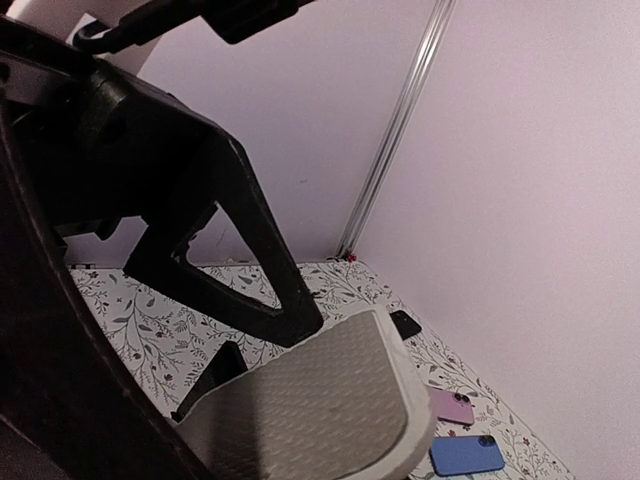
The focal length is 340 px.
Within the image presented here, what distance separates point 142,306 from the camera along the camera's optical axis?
1.644ft

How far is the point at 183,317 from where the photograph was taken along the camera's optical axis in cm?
51.7

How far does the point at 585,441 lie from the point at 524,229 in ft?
1.412

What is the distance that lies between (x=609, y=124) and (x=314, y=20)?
0.575m

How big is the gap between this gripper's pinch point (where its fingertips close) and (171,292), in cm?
7.4

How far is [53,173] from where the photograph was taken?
0.072 meters

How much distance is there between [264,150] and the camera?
26.48 inches

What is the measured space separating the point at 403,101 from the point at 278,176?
35.4 centimetres

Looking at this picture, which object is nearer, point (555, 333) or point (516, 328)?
point (555, 333)

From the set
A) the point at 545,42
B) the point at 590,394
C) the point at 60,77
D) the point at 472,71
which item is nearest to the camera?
the point at 60,77

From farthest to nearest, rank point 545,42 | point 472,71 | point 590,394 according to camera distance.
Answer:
point 472,71 → point 545,42 → point 590,394

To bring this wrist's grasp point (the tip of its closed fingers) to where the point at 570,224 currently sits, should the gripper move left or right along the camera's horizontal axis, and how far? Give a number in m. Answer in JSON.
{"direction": "right", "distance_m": 0.440}

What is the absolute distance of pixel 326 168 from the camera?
77.9cm

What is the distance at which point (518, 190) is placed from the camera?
1.886 feet

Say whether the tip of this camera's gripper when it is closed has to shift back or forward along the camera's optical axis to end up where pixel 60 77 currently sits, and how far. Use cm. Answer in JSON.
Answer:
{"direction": "back", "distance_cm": 3.3}

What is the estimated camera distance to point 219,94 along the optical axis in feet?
1.838

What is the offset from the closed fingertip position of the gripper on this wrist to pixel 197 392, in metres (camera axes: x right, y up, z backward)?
(-0.135, -0.115, -0.233)

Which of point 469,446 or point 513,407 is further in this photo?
point 513,407

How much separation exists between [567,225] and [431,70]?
47.6 cm

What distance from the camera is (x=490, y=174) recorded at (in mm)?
623

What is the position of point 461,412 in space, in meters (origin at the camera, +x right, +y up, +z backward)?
(0.246, -0.306, -0.509)

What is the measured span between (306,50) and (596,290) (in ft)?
2.266

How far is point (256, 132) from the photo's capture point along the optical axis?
25.30 inches

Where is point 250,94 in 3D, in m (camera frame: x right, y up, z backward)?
(-0.132, 0.268, -0.591)

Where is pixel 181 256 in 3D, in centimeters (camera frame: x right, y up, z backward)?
(-5.5, -0.7, -12.6)

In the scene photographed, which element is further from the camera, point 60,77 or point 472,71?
point 472,71

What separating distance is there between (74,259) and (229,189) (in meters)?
0.641
